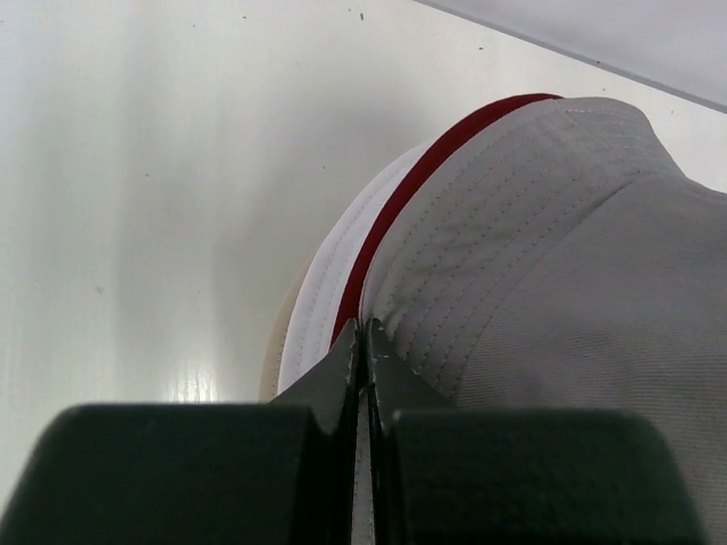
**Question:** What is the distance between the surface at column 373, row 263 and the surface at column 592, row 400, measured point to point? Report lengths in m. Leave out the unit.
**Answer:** 0.082

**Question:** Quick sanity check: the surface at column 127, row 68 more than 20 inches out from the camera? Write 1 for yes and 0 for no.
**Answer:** 0

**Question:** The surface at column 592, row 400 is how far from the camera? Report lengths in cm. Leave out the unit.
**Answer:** 13.8

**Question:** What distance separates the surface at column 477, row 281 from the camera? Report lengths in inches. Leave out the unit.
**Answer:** 6.1

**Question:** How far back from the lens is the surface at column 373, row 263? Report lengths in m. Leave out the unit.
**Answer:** 0.150

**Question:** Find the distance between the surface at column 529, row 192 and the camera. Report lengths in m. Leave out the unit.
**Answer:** 0.169

